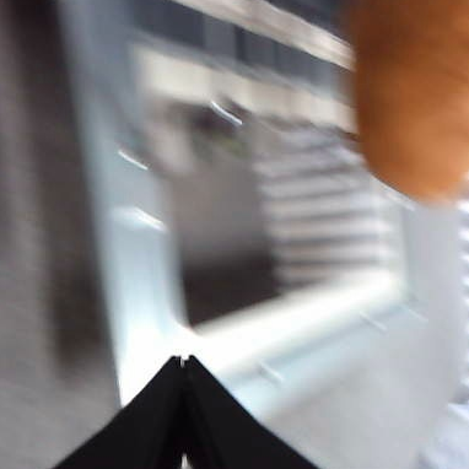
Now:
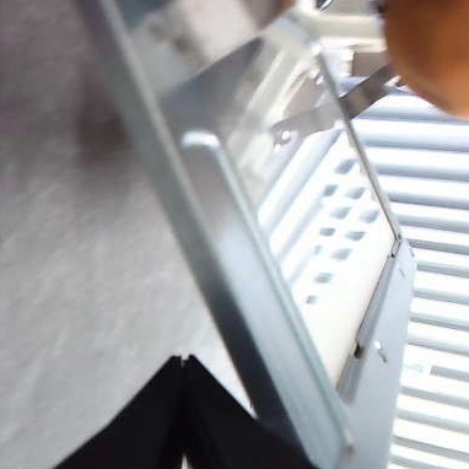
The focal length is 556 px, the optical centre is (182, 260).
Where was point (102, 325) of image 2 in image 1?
hidden
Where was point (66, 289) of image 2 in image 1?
hidden
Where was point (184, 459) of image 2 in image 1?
on the gripper
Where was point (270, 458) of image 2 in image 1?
on the gripper
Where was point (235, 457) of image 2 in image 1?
on the gripper
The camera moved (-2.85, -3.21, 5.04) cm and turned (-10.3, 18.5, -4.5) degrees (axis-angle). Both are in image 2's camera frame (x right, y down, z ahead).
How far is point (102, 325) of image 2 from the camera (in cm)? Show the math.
Same point in image 1: hidden, so can't triangulate
Estimated depth: about 27.2 cm
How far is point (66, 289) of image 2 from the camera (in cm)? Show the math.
Same point in image 1: hidden, so can't triangulate
Estimated depth: about 23.7 cm
